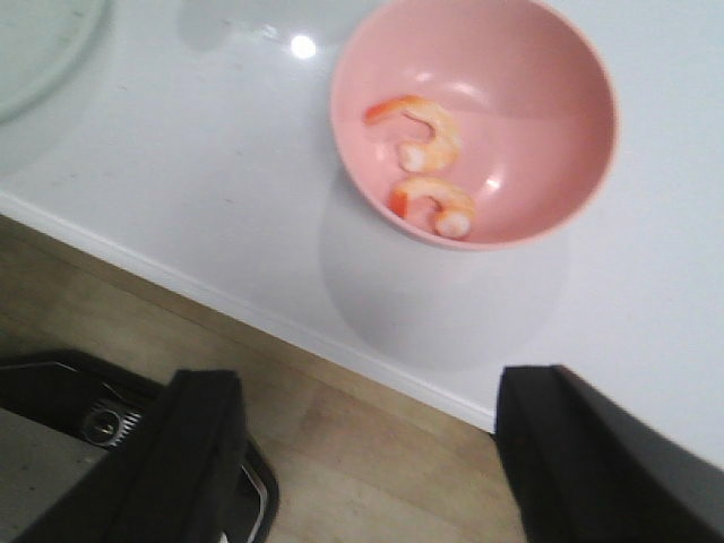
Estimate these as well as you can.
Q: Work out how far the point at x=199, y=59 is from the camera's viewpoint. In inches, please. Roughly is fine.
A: 12in
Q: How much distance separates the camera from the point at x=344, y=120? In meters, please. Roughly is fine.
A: 0.26m
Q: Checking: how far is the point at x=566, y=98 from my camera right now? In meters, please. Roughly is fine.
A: 0.29m
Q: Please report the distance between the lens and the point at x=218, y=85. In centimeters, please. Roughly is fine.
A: 30cm
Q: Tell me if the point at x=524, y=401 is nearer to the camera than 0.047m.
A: No
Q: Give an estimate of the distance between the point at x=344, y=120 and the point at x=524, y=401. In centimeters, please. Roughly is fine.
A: 19cm
